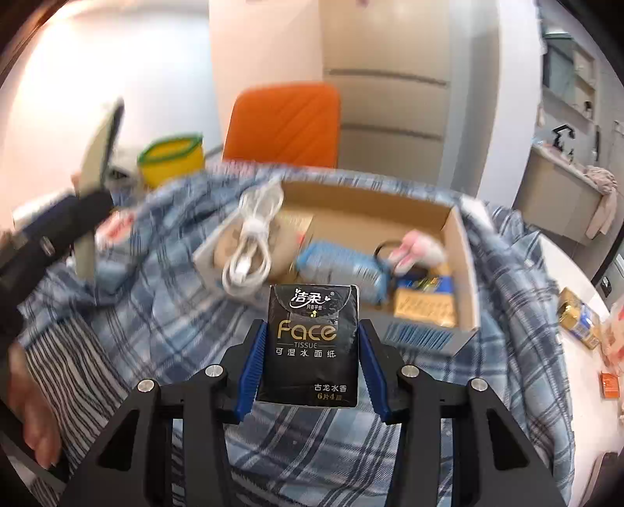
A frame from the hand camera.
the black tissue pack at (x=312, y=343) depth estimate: 10cm
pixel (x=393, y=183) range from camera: 40cm
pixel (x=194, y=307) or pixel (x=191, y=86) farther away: pixel (x=191, y=86)
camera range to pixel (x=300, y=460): 11cm
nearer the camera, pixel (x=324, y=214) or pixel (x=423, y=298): pixel (x=423, y=298)
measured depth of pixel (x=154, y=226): 25cm
